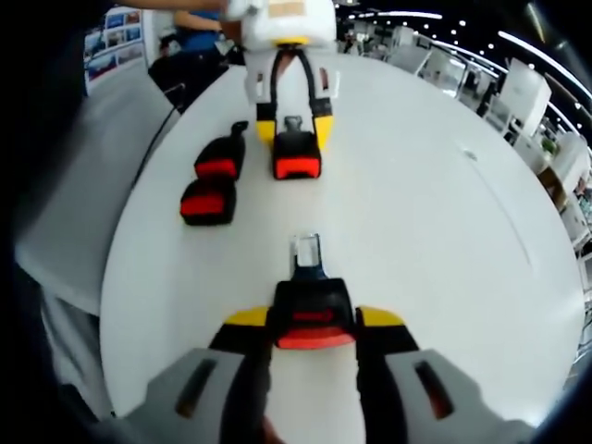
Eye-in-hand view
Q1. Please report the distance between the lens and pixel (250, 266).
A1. approximately 15.4 cm

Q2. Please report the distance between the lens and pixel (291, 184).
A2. approximately 20.7 cm

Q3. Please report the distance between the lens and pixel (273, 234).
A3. approximately 17.2 cm

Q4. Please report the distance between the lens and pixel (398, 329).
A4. approximately 7.5 cm

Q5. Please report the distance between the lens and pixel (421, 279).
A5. approximately 14.9 cm

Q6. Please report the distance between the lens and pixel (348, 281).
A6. approximately 14.9 cm

